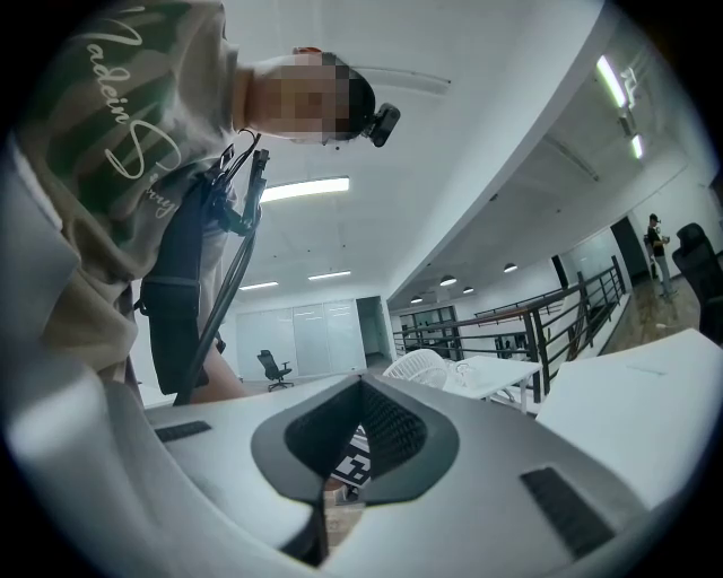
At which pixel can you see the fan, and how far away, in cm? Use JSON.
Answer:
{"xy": [435, 366], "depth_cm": 26.2}

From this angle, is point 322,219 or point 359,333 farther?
point 359,333

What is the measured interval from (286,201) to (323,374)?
4744mm

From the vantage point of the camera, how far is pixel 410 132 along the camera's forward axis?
180.7cm

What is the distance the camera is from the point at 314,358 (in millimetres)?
4968

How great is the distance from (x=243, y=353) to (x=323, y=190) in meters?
5.605

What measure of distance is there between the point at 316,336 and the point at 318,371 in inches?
43.19

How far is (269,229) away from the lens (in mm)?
3480

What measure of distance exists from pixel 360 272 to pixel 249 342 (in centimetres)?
446.3

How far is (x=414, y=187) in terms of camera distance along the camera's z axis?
261.5 cm

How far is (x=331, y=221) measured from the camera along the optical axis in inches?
141.61

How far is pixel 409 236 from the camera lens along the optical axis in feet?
10.807

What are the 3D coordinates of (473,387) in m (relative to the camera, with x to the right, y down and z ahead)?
(0.474, 0.424, 0.567)

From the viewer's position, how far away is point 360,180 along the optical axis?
8.633 feet

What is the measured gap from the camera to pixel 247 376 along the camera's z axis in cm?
452.4

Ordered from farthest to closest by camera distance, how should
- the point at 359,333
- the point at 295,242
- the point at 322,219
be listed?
the point at 359,333, the point at 295,242, the point at 322,219

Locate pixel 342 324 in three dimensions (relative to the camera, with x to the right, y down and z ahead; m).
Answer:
(-0.553, 1.237, 5.361)
